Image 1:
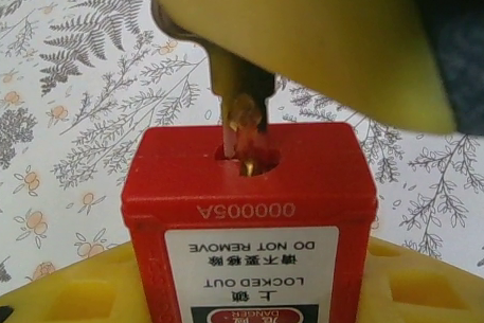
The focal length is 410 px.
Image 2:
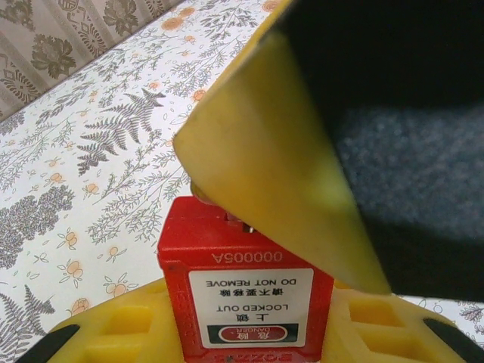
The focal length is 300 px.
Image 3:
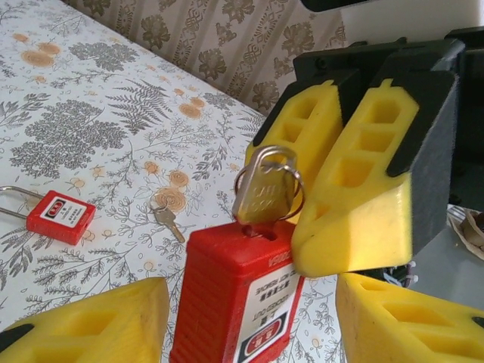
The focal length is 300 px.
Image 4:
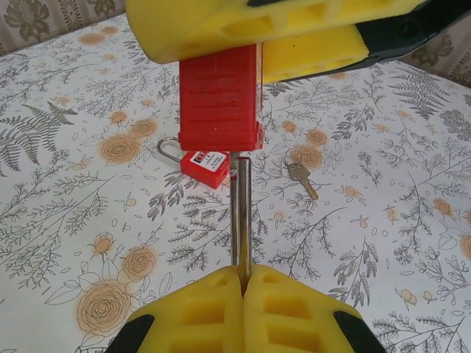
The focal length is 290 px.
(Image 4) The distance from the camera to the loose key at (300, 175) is 328 millimetres.
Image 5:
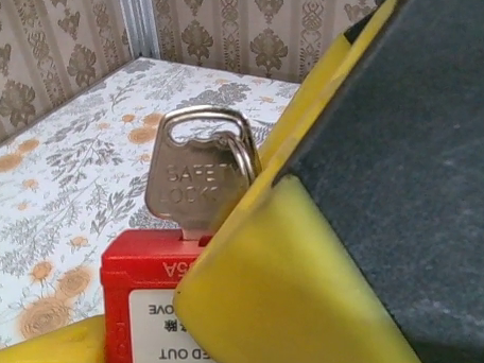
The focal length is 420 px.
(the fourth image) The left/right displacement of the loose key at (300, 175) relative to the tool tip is 69 millimetres right.
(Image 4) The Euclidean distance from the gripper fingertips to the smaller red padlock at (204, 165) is 213 millimetres.
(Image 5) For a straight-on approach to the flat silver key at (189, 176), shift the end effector 4 millimetres left and 36 millimetres up.
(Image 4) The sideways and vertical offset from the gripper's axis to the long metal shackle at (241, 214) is 1 millimetre left and 27 millimetres up.
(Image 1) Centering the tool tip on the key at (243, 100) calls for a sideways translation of 2 millimetres left.
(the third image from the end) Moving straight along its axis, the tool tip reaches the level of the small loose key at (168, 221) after 223 millimetres.
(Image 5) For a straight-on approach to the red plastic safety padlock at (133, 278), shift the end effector 13 millimetres left and 24 millimetres up.
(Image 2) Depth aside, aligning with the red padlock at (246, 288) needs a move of 1 millimetre left and 23 millimetres up.
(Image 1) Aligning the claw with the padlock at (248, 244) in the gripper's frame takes 1 millimetre left and 25 millimetres up.
